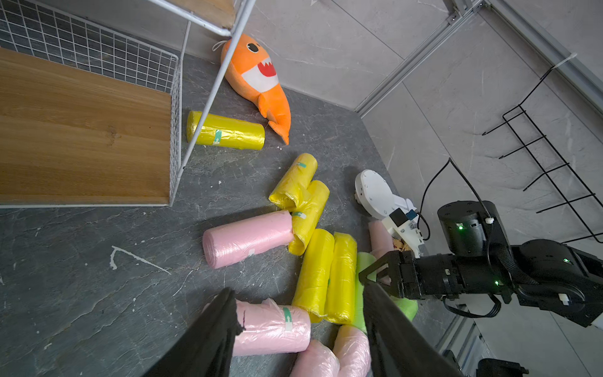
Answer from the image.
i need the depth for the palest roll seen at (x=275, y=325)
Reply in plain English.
Maybe 10.2 inches.
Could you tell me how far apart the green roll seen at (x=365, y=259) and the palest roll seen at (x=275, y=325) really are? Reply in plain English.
The distance is about 8.6 inches.
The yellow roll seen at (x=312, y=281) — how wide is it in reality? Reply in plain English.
I'd estimate 1.9 inches.
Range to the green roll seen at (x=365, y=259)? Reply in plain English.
Approximately 16.1 inches.
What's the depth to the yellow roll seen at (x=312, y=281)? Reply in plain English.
Close to 12.7 inches.
